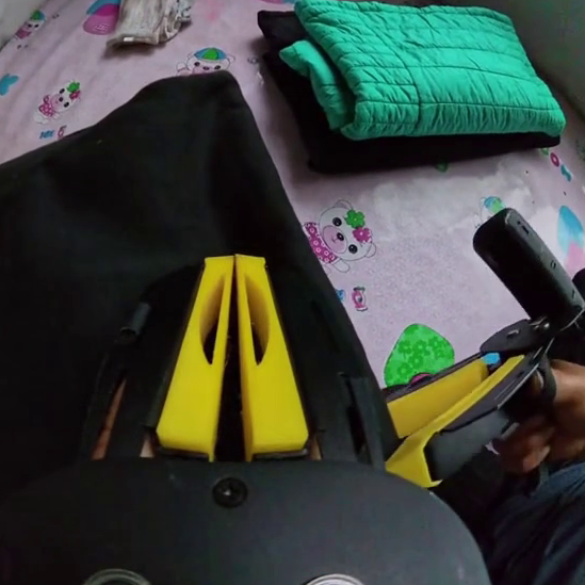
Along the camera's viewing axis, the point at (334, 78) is 51 centimetres out.
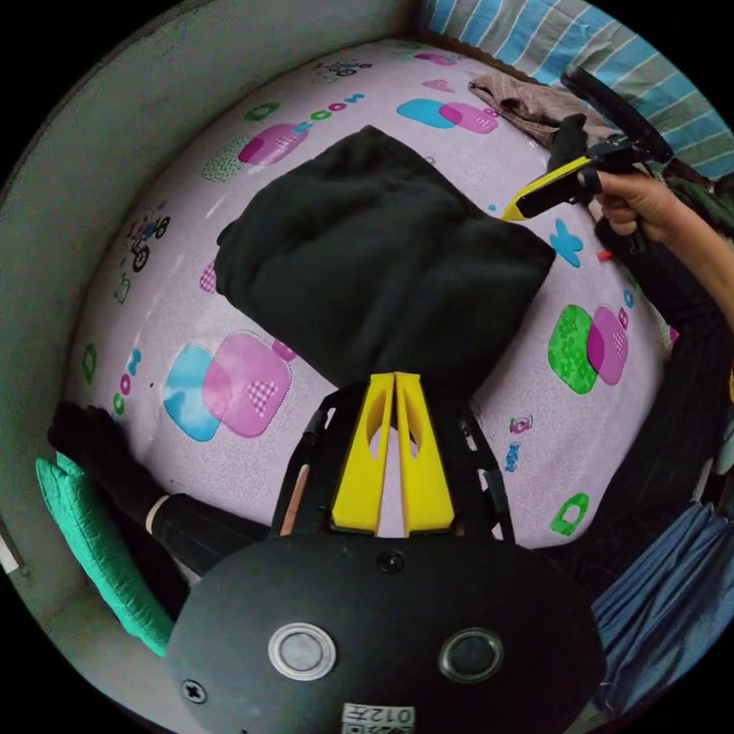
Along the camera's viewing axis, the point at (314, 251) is 22 centimetres out.
